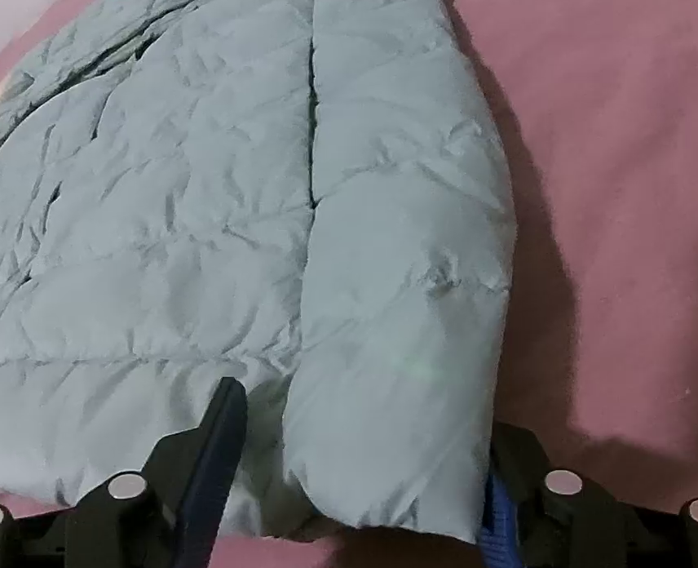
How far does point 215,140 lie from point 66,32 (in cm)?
39.3

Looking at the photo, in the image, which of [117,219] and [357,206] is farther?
[117,219]

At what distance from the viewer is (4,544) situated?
0.057 m

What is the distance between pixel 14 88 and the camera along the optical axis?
420mm

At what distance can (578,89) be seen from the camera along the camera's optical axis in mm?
154

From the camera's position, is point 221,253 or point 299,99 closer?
point 221,253

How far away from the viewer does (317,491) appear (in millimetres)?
97

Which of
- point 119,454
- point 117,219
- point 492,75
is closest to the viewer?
point 119,454

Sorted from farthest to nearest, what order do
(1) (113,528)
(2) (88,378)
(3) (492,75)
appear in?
(3) (492,75) > (2) (88,378) > (1) (113,528)

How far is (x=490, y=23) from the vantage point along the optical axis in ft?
0.627

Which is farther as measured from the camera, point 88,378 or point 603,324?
point 88,378

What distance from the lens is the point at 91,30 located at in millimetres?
362

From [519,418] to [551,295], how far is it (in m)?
0.034

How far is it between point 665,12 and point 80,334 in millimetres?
266

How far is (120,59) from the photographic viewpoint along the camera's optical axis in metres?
0.323

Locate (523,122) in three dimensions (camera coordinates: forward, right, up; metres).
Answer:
(0.158, 0.061, 0.055)

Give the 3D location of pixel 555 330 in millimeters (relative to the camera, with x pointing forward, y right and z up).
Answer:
(122, 54, -12)

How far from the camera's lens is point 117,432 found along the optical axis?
0.432ft

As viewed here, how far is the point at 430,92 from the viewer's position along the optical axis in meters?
0.158

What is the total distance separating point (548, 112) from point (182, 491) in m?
0.157

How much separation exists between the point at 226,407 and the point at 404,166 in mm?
83

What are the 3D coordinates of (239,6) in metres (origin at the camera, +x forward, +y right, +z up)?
(0.264, -0.067, 0.168)

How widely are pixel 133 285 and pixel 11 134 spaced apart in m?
0.351
